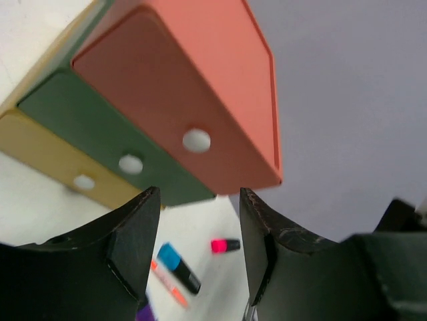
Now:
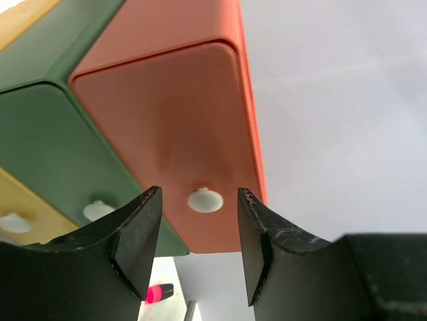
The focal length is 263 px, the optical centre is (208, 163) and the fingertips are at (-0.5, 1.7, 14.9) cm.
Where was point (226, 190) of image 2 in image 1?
[209, 127]
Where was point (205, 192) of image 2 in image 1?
[194, 132]
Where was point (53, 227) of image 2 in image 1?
[107, 181]
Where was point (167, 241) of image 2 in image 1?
[191, 185]
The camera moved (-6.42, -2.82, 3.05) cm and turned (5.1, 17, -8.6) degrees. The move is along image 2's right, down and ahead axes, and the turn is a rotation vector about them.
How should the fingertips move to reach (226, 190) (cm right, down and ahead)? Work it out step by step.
Match in image 1: (209, 127)
Lens distortion: small
Without the rotation = (209, 127) rotated by (-5.1, -17, 8.6) degrees = (133, 144)
Disparity in x = 133 − 226 = -93 px
Pixels from centre = 133 − 208 = -75 px
Depth = (focal length × move right − pixels from centre × move ahead) / disparity = (263 × (-6.42) − (-75) × 3.05) / (-93) = (-1688.46 − (-228.75)) / (-93) = -1459.71 / (-93) = 15.7 cm
Right of the camera = (x − centre x) × depth / focal length = (226 − 208) × 15.7 / 263 = 1.1 cm
Down from the camera = (y − centre y) × depth / focal length = (190 − 163) × 15.7 / 263 = 1.6 cm
From the fingertips = (right, down, depth) − fingertips = (1.1, 1.6, 15.7) − (-0.5, 1.7, 14.9) = (1.6, -0.1, 0.8) cm
If I closed now, would that point be between the fingertips? maybe
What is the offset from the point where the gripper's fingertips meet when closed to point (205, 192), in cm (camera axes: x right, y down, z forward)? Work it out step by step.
Match in image 1: (194, 132)
Lens distortion: small
Without the rotation = (194, 132) rotated by (-5.1, -17, 8.6) degrees = (116, 147)
Disparity in x = 116 − 205 = -89 px
Pixels from centre = 116 − 208 = -92 px
Depth = (focal length × move right − pixels from centre × move ahead) / disparity = (263 × (-6.42) − (-92) × 3.05) / (-89) = (-1688.46 − (-280.6)) / (-89) = -1407.86 / (-89) = 15.8 cm
Right of the camera = (x − centre x) × depth / focal length = (205 − 208) × 15.8 / 263 = -0.2 cm
Down from the camera = (y − centre y) × depth / focal length = (192 − 163) × 15.8 / 263 = 1.7 cm
From the fingertips = (right, down, depth) − fingertips = (-0.2, 1.7, 15.8) − (-0.5, 1.7, 14.9) = (0.3, 0.0, 0.9) cm
If I closed now, would that point be between the fingertips? yes
